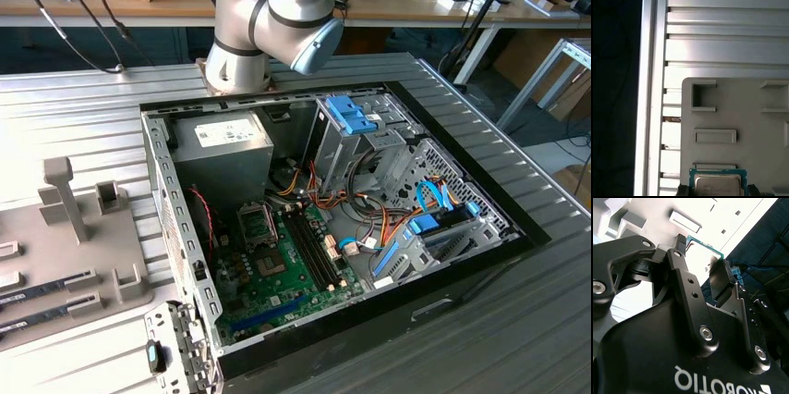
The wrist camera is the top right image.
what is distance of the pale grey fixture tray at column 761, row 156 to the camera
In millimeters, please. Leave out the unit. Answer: 316
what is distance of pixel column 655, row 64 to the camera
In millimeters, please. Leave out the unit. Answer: 348
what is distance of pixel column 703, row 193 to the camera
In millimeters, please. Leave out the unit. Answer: 151
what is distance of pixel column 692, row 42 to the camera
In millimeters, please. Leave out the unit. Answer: 346
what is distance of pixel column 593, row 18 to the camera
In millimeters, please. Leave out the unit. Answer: 1252
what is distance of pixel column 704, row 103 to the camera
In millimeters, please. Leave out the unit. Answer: 330
